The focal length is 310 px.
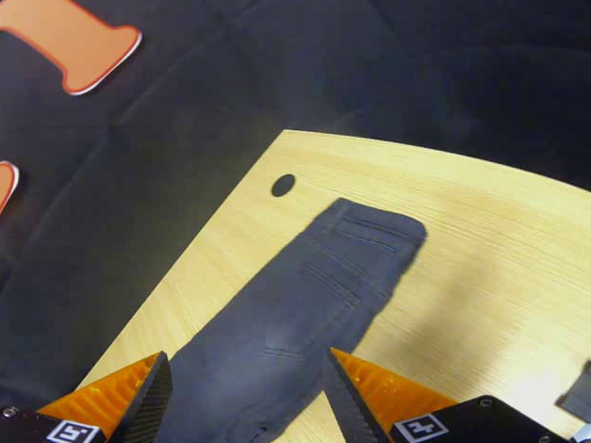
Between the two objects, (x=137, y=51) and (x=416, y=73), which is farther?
(x=416, y=73)

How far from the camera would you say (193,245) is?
0.63 metres

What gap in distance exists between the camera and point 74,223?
436 millimetres

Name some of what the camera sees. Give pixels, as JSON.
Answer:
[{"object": "pale wooden table", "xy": [509, 261]}]

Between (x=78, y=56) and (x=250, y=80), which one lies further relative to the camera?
(x=250, y=80)

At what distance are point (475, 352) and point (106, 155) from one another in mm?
605

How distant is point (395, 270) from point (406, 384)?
0.792 ft

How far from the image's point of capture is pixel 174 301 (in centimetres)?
55.5

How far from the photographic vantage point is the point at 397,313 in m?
0.30

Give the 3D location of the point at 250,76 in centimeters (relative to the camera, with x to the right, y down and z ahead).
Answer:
(-8.1, -34.6, 56.3)

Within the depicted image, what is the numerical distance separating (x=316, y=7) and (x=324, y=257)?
59.4 cm

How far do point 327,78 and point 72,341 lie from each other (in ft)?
3.08

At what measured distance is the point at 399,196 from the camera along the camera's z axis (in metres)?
0.41

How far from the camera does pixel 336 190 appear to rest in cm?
49.1

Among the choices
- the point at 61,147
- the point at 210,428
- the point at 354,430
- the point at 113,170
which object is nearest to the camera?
the point at 354,430

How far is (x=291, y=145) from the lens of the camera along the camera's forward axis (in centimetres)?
65.5

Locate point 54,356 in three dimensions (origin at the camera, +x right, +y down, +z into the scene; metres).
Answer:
(-0.565, 0.378, 0.482)

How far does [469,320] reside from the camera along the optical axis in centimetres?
25.1
